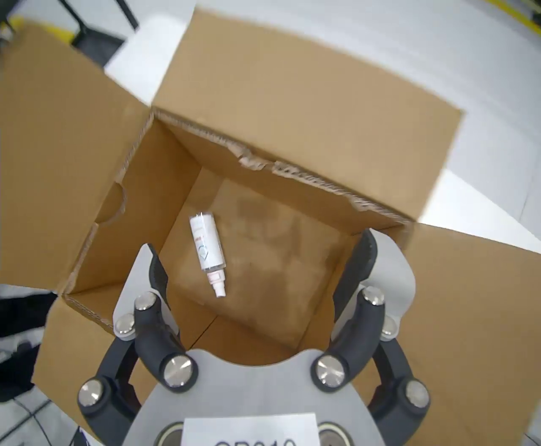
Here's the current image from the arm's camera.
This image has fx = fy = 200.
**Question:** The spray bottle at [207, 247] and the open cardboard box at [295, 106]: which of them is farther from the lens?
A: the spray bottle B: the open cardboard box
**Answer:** A: the spray bottle

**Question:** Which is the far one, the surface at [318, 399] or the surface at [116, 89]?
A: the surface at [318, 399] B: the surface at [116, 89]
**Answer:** B: the surface at [116, 89]

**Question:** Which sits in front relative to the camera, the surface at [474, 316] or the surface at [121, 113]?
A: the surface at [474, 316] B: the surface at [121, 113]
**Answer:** A: the surface at [474, 316]

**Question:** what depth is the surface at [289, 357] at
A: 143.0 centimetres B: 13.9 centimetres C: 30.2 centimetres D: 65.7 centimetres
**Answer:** C: 30.2 centimetres

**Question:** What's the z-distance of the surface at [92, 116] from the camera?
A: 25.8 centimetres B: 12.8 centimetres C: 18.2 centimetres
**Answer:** C: 18.2 centimetres

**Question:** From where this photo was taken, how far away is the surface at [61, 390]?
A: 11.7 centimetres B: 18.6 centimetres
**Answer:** B: 18.6 centimetres

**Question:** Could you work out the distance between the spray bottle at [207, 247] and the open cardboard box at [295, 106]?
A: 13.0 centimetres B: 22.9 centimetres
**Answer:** B: 22.9 centimetres

